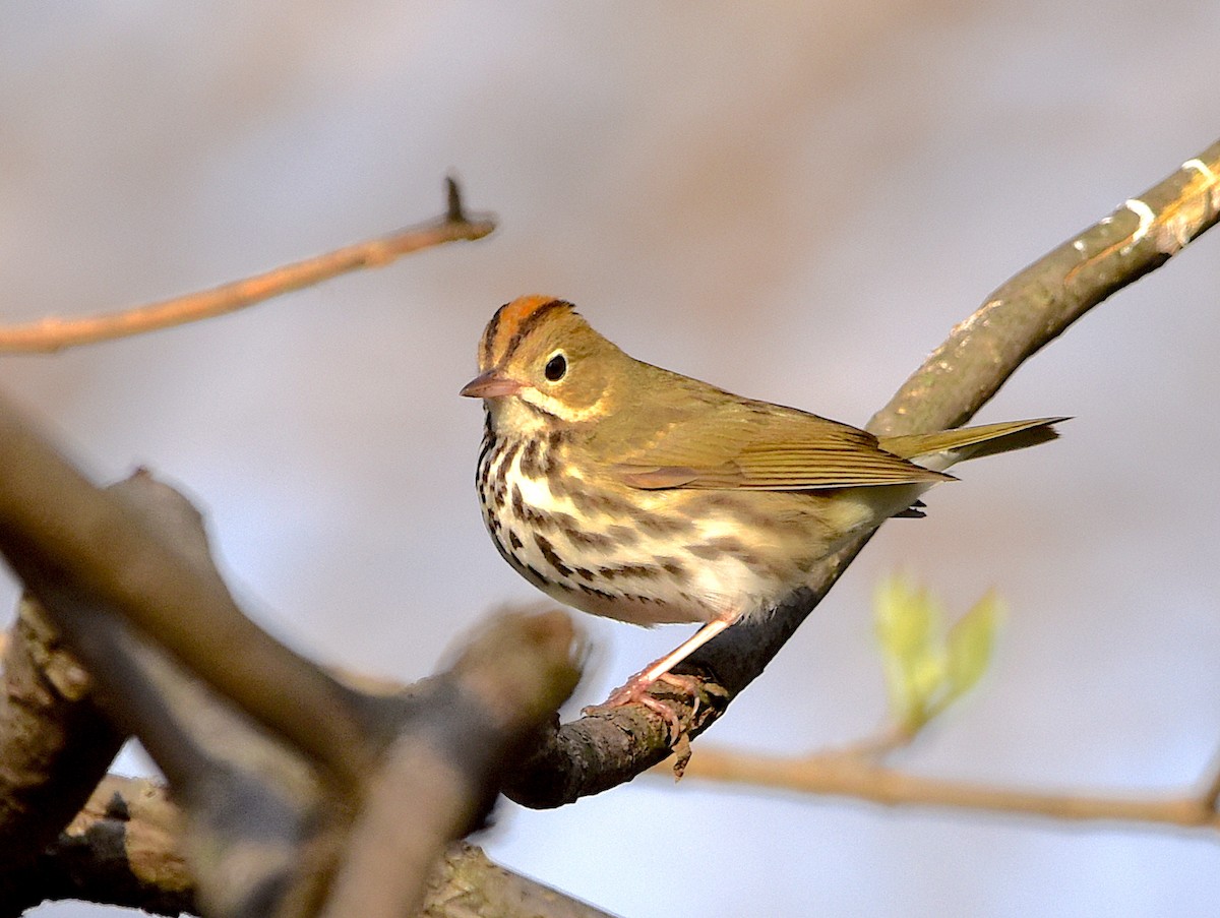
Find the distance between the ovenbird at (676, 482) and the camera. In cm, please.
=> 47.3 centimeters or so.
